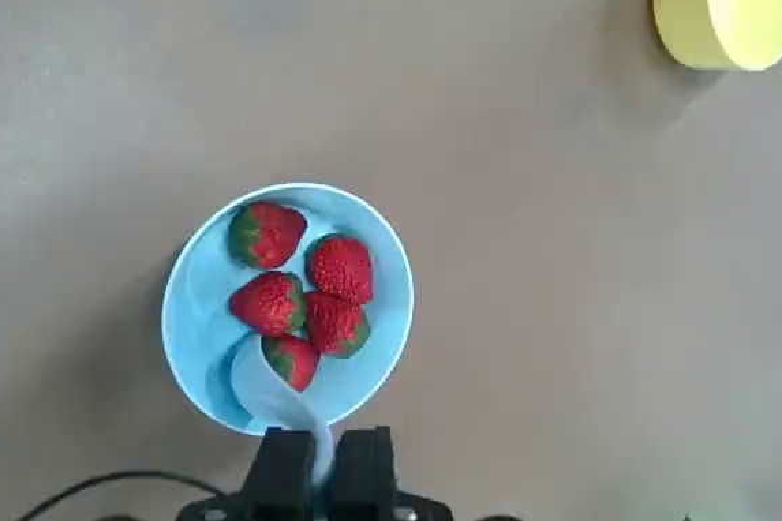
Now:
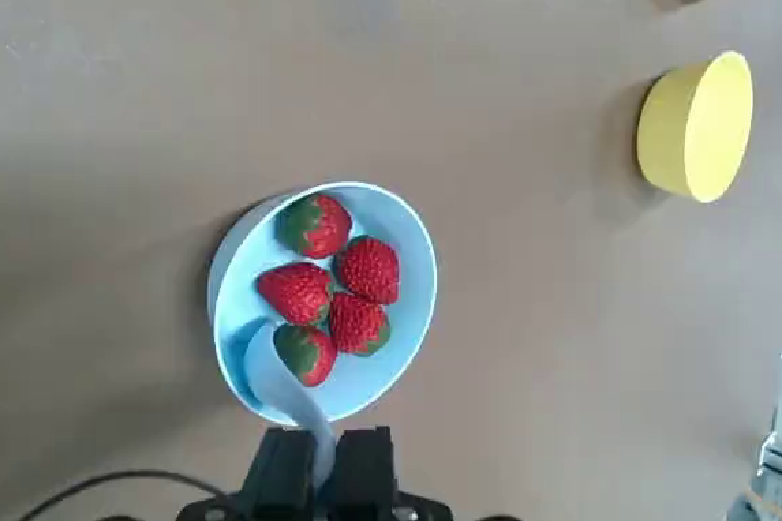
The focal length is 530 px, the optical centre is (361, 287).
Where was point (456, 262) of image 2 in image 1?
[454, 224]
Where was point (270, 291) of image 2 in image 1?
[243, 308]
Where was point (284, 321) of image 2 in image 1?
[261, 334]
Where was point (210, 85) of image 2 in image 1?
[122, 130]
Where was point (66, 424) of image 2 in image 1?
[87, 474]
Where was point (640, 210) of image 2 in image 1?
[684, 101]
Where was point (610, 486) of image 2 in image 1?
[730, 414]
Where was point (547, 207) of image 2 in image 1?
[554, 135]
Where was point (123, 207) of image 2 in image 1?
[75, 270]
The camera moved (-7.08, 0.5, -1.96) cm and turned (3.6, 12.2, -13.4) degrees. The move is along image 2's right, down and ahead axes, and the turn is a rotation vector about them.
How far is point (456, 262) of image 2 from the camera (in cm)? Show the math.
Match in image 1: (454, 224)
Lens distortion: small
Without the rotation = (454, 224) rotated by (-3.6, -12.2, 13.4) degrees = (349, 268)
Disparity in x = 349 - 456 = -107 px
Pixels from centre = 349 - 361 = -12 px
Depth = (focal length * move right - pixels from centre * move ahead) / disparity = (530 * (-7.08) - (-12) * (-1.96)) / (-107) = (-3752.4 - 23.52) / (-107) = -3775.92 / (-107) = 35.3 cm
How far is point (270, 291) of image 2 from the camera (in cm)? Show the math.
Match in image 1: (243, 308)
Lens distortion: small
Without the rotation = (243, 308) rotated by (-3.6, -12.2, 13.4) degrees = (111, 300)
Disparity in x = 111 - 270 = -159 px
Pixels from centre = 111 - 361 = -250 px
Depth = (focal length * move right - pixels from centre * move ahead) / disparity = (530 * (-7.08) - (-250) * (-1.96)) / (-159) = (-3752.4 - 490) / (-159) = -4242.4 / (-159) = 26.7 cm
